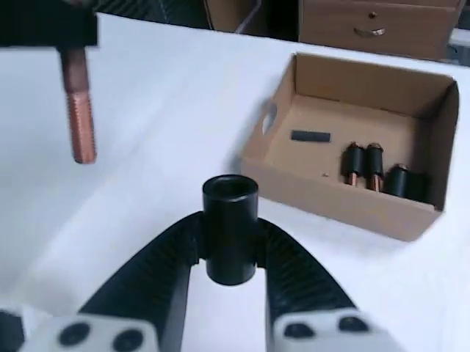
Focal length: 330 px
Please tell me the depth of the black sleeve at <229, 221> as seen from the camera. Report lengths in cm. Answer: It's about 12.7cm away.
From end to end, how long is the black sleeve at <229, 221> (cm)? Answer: It comes to about 4.6cm.
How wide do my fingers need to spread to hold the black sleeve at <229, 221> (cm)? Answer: 2.4cm or so.
